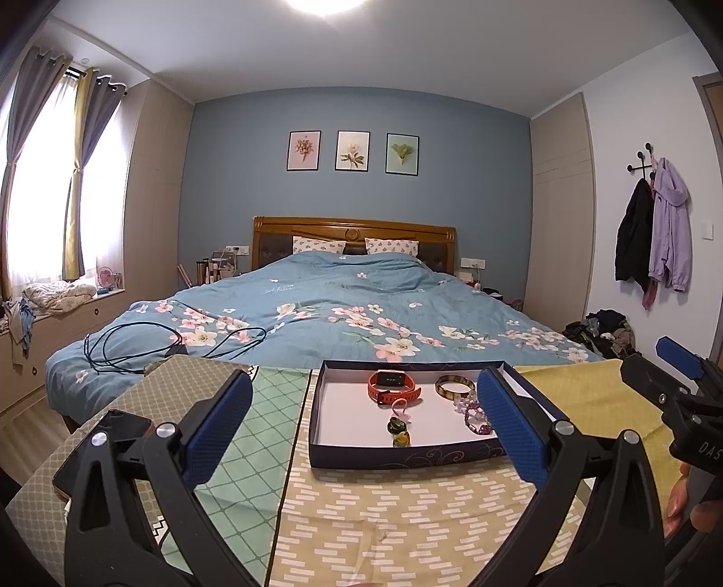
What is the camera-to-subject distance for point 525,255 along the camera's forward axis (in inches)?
97.19

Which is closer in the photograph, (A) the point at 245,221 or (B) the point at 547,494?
(B) the point at 547,494

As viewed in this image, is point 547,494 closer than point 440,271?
Yes

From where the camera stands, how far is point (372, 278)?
72.55 inches

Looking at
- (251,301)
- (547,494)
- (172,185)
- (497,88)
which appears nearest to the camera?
(547,494)

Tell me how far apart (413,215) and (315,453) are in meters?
2.391

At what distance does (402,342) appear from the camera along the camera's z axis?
73.1cm

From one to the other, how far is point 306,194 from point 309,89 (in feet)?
3.725

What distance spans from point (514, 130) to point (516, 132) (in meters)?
0.031

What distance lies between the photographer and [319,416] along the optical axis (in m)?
0.306

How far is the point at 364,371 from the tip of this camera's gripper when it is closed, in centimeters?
28.4

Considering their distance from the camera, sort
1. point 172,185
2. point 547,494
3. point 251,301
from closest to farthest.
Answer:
point 547,494 < point 251,301 < point 172,185

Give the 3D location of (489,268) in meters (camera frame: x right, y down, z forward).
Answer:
(1.210, -0.223, 2.497)

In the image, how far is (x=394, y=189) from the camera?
2366 millimetres

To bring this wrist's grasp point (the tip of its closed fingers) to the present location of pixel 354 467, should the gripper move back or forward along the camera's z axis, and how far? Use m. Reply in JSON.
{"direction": "forward", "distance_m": 0.095}

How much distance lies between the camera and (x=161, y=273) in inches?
86.24

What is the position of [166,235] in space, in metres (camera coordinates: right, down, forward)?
(-1.962, -0.561, 2.219)

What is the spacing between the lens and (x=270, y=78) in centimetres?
194.2

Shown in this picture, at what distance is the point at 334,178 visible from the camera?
2.347 m

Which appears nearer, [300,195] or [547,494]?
[547,494]

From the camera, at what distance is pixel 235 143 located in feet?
7.451

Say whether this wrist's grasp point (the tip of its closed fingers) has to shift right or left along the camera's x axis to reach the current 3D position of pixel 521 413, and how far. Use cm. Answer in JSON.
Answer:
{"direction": "right", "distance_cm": 5.2}

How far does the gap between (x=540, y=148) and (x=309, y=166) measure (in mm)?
2290

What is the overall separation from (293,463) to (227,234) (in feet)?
8.665

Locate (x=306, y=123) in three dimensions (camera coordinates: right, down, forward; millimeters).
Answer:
(-545, -1588, 2248)

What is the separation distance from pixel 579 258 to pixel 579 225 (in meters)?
0.265

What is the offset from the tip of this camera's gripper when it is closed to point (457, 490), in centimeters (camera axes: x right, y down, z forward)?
(8.6, 14.8, 6.6)
